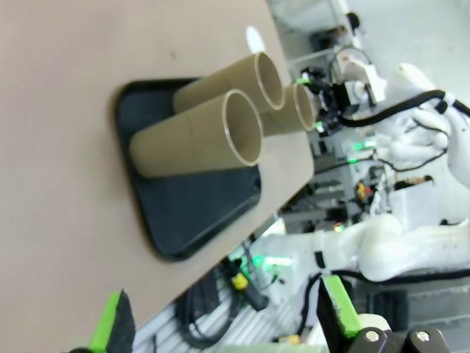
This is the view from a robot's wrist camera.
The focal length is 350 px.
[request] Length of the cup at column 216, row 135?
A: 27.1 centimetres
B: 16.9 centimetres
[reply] B
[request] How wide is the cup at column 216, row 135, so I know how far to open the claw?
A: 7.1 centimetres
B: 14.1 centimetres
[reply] A
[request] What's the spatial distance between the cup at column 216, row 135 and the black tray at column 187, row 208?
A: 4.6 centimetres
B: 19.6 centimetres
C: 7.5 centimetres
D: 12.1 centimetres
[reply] B
